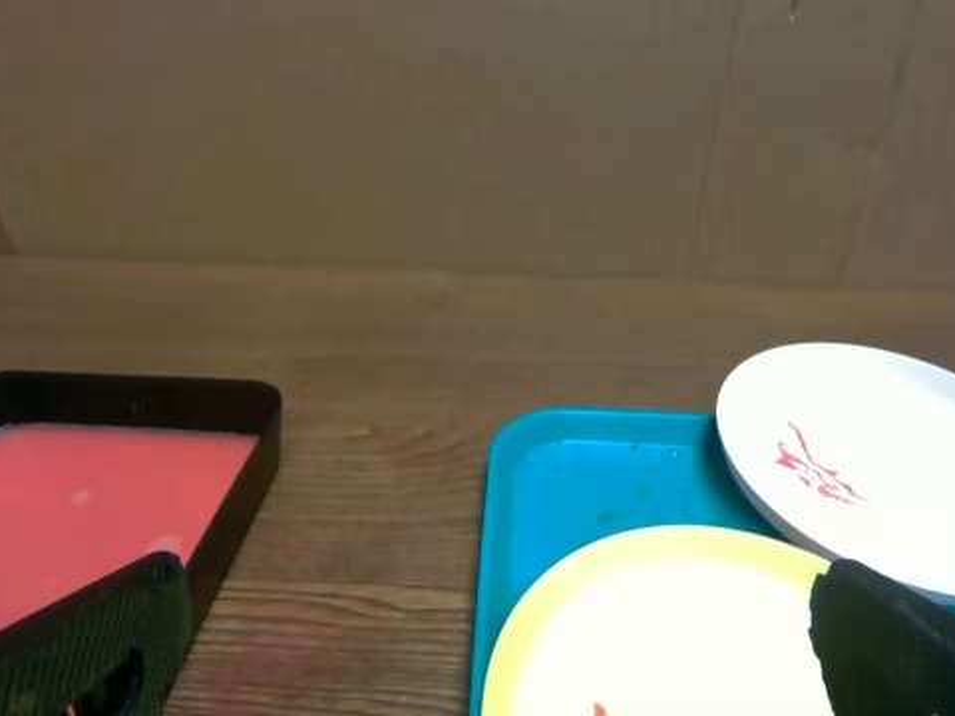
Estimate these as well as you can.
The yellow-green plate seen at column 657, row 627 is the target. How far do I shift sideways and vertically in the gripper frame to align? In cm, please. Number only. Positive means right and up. (6.7, -15.4)
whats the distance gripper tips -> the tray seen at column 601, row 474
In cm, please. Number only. 27.6
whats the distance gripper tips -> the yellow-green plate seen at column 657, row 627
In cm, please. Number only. 21.1
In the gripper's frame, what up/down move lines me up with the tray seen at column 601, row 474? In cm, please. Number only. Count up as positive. -14.6
